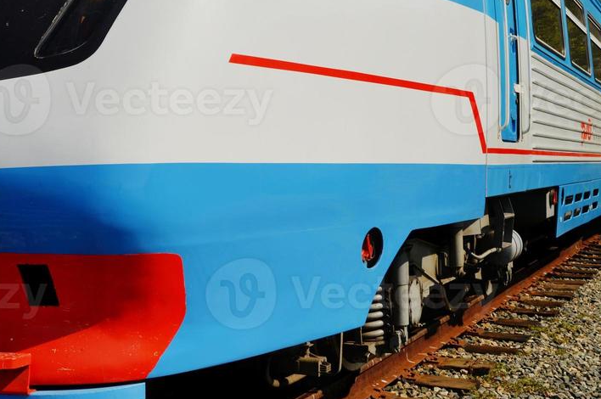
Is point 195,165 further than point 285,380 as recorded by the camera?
No

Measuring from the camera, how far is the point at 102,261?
2.66 metres

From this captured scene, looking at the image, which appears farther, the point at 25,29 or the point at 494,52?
the point at 494,52

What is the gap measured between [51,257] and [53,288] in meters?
0.14

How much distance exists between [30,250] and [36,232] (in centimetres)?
7

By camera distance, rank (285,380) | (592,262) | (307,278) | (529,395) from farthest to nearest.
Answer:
(592,262) → (529,395) → (285,380) → (307,278)

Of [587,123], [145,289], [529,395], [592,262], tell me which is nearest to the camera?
[145,289]

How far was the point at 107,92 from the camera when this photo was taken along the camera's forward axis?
2631 mm

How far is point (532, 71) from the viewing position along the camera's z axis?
576 centimetres

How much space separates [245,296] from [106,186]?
715 mm

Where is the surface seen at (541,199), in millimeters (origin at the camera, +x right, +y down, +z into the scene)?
(1961, -10, 6635)

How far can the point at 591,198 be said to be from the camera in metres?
8.80

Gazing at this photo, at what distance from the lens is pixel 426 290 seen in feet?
15.5

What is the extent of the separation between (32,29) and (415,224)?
1972mm

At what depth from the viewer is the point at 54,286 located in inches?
108

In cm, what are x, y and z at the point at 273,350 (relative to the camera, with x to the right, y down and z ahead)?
(-10, 58, 320)

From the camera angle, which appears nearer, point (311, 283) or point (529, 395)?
point (311, 283)

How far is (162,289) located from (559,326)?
5141mm

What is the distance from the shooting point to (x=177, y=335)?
9.23 feet

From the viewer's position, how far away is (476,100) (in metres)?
4.52

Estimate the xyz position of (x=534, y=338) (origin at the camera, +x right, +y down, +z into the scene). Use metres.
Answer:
(1.86, 1.09, 6.57)

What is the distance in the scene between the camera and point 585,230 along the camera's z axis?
14755mm

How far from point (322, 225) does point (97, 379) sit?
104 cm
